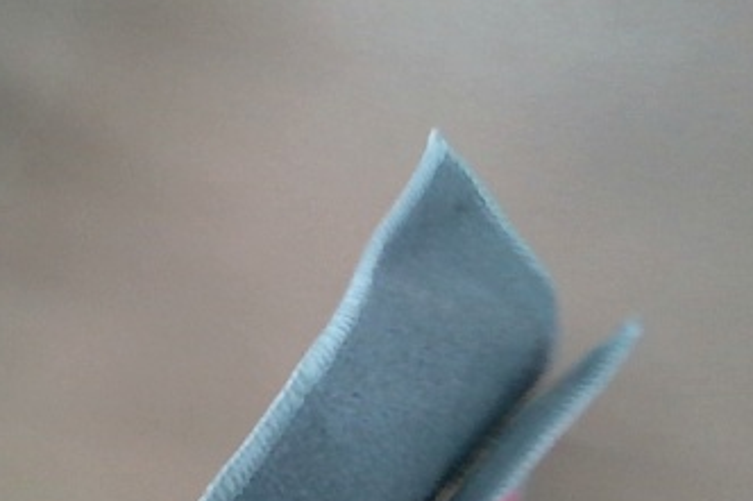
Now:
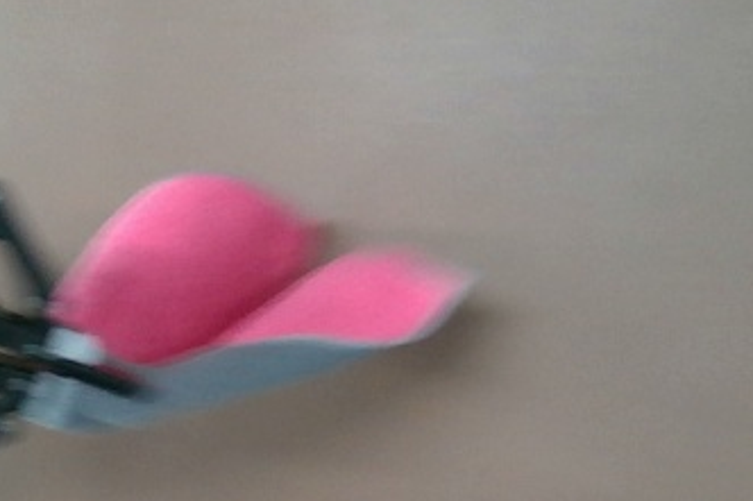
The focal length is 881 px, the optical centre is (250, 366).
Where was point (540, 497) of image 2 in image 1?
hidden
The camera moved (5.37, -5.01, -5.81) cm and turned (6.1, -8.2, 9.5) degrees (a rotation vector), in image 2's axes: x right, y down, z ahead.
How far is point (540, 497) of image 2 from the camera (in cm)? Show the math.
In image 1: hidden, so can't triangulate
Depth by eye ~ 55.2 cm
